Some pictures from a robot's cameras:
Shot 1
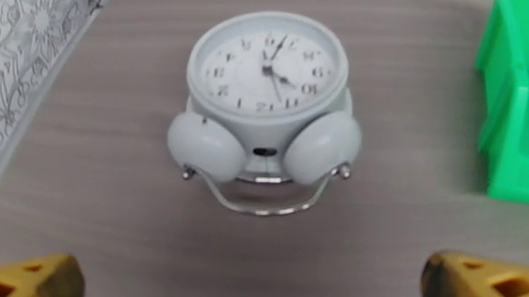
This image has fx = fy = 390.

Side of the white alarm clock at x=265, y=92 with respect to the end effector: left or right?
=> right
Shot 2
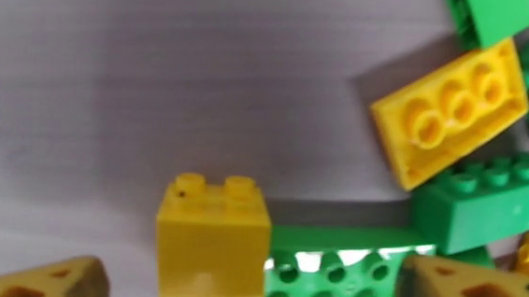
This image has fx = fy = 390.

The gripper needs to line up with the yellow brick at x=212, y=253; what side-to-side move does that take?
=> 1.1 centimeters to the left
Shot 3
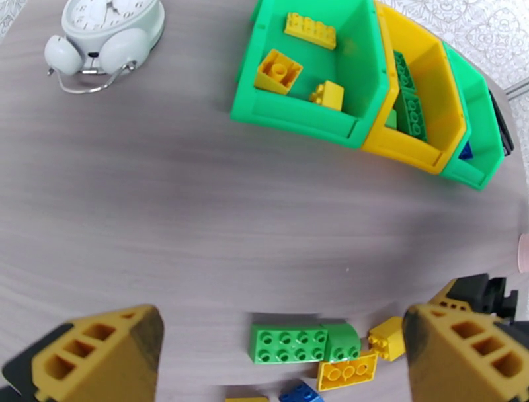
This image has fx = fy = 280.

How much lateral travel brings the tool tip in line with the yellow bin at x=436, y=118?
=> 19.2 centimeters to the right
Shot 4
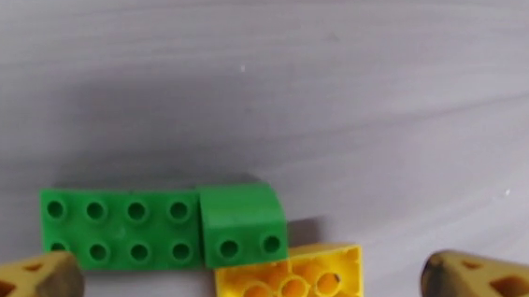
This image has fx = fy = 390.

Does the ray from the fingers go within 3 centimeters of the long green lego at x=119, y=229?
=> no
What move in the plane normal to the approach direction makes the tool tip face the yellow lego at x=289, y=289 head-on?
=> 1.7 centimeters to the right; 5.6 centimeters down
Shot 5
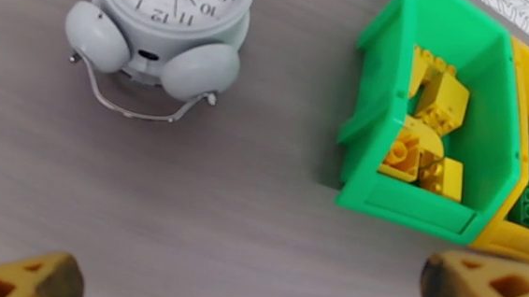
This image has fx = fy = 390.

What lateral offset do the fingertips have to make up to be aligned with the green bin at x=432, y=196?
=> 12.0 centimeters to the right
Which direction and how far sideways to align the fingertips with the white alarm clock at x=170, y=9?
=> 4.6 centimeters to the left
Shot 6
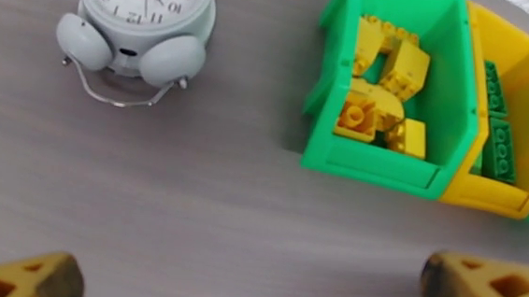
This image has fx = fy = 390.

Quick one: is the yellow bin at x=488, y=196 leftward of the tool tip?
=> no
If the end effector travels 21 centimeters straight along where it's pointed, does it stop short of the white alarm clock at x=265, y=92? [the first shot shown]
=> no
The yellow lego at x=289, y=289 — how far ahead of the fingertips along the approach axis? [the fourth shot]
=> 3.5 centimeters
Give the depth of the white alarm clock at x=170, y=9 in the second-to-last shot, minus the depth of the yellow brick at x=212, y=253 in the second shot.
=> 13.3 centimeters
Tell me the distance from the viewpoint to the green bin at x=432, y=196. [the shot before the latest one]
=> 22.6 centimeters
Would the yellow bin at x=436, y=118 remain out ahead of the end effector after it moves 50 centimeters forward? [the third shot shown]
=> no
